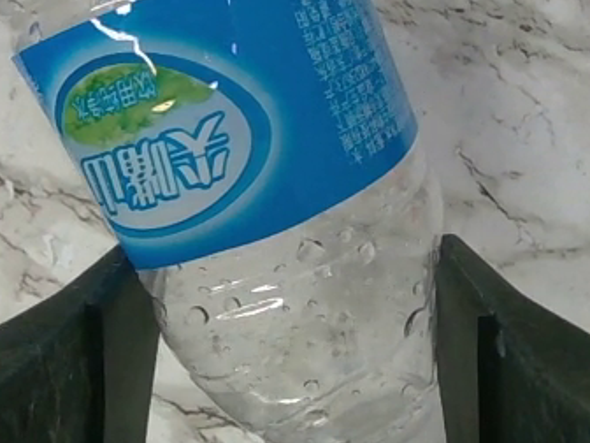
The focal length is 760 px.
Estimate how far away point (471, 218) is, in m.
0.232
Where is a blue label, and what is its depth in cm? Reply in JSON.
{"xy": [223, 99], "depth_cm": 10.8}
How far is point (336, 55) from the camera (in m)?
0.114
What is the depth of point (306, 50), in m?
0.111
